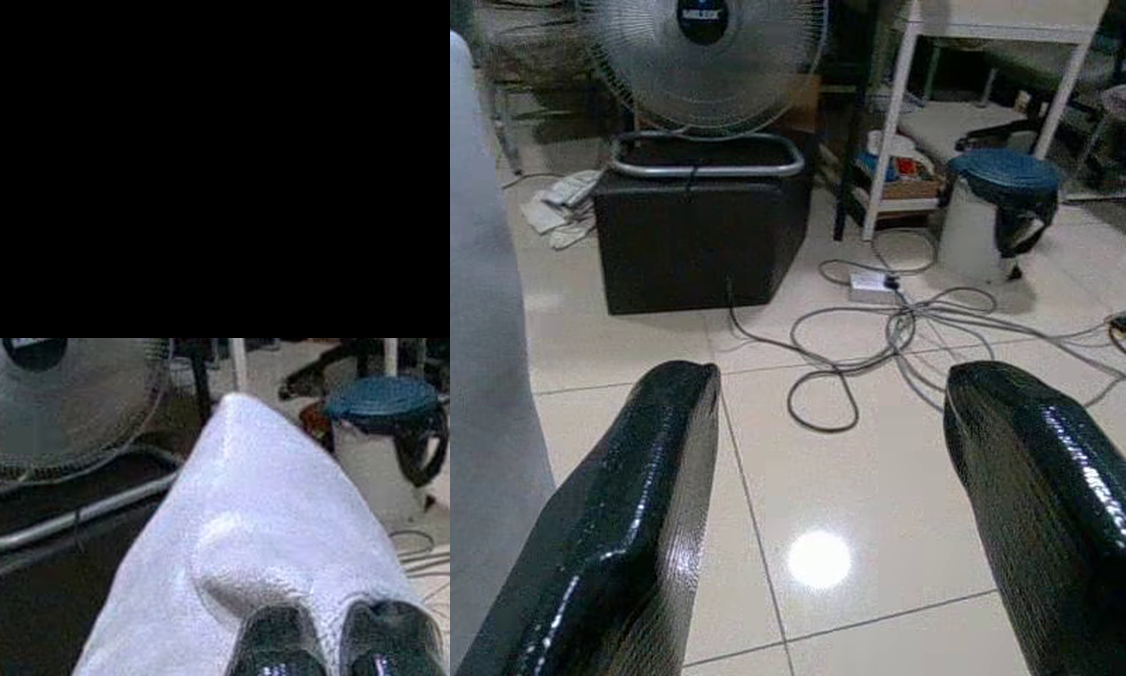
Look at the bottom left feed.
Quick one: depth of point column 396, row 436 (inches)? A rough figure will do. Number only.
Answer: 57
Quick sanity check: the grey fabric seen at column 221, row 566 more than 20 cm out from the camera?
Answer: No.
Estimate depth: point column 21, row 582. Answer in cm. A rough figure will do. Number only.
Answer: 106
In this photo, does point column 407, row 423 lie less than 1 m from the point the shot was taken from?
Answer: No.
